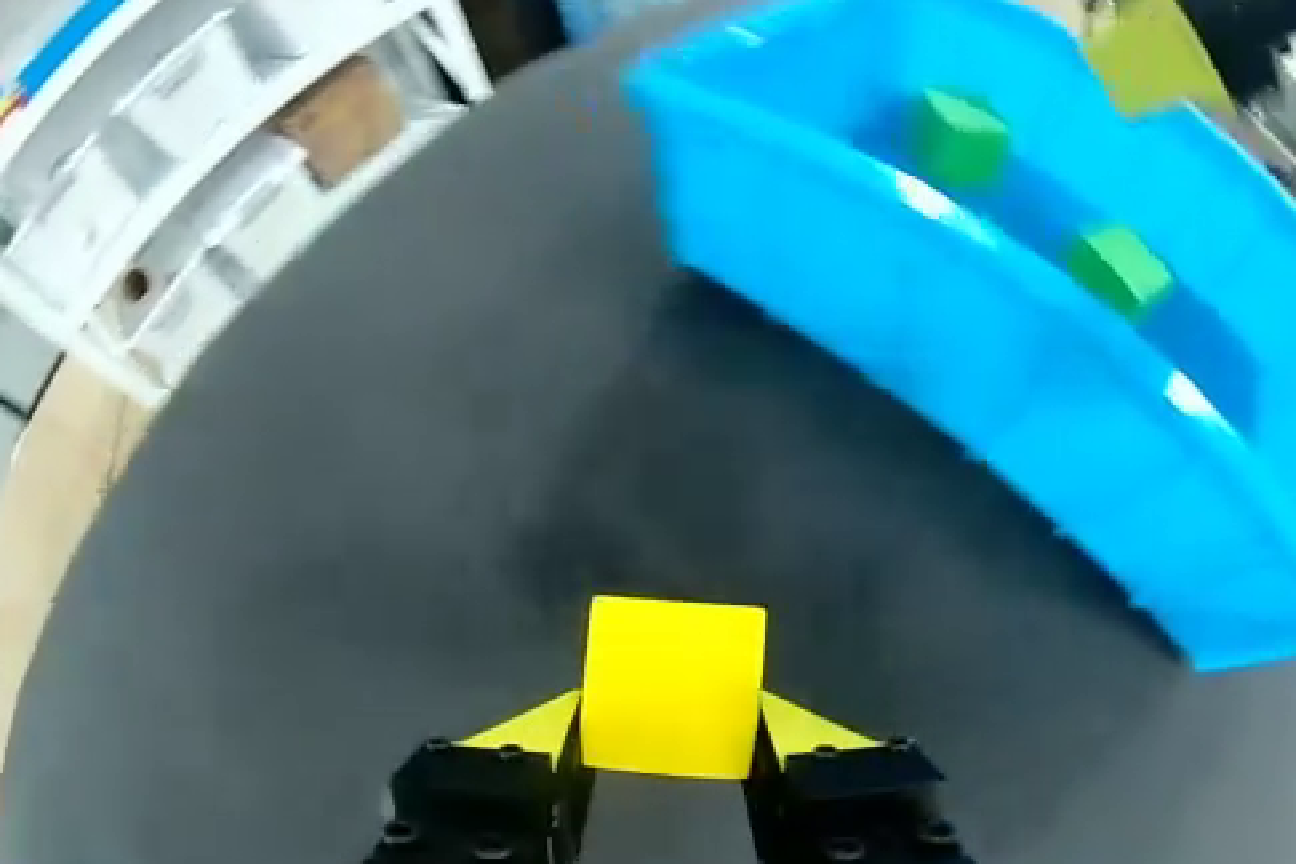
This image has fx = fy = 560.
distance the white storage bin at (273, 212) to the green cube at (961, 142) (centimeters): 135.4
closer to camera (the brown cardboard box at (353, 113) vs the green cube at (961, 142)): green cube
